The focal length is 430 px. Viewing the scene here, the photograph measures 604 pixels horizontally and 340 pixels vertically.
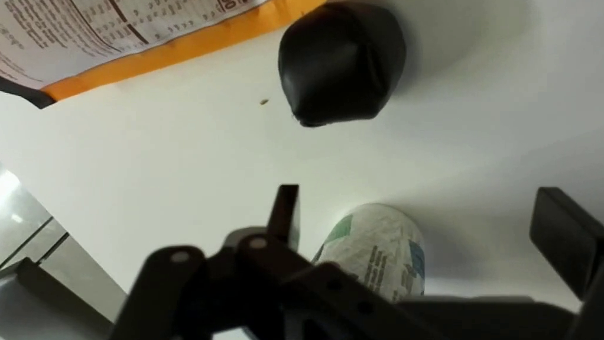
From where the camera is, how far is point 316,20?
183 millimetres

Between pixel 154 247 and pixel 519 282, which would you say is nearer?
pixel 519 282

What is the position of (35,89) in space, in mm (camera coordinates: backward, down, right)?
(-255, -46, -150)

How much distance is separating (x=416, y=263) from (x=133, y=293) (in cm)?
16.8

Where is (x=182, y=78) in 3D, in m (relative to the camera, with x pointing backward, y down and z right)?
(-0.269, -0.056, -0.072)

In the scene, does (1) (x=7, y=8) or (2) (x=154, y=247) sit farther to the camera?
(2) (x=154, y=247)

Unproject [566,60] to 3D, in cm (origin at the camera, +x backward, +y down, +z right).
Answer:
(-18.6, -4.9, 11.9)

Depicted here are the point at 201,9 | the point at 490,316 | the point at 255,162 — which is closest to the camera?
the point at 490,316

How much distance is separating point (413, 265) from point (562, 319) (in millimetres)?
143

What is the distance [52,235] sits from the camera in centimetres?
192.8

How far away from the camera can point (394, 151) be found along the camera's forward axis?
0.242 meters

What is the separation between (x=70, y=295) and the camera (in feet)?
3.947

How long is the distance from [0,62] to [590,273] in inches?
11.04

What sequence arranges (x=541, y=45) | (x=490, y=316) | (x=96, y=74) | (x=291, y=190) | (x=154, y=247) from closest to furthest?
(x=490, y=316) < (x=291, y=190) < (x=541, y=45) < (x=96, y=74) < (x=154, y=247)

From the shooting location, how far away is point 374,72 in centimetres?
18.3

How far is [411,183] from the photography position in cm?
24.9

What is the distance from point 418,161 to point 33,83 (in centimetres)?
21.9

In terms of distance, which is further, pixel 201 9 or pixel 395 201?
pixel 395 201

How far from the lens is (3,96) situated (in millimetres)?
335

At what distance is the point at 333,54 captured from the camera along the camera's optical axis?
181 mm

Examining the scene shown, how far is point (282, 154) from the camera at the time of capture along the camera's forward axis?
27.2 cm

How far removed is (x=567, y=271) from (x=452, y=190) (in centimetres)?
11.2

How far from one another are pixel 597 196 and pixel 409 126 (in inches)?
4.00
